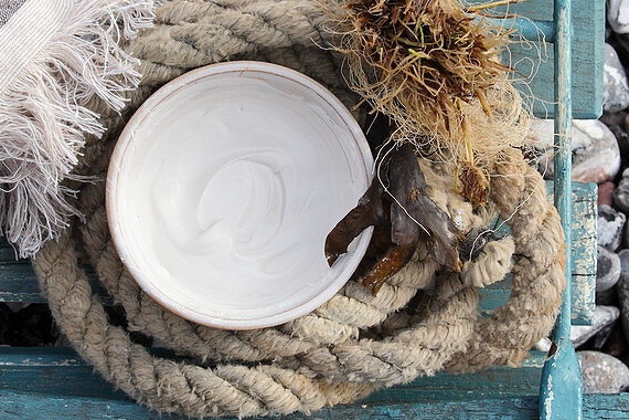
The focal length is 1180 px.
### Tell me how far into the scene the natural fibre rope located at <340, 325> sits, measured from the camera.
Roughly 56.2 cm from the viewpoint.

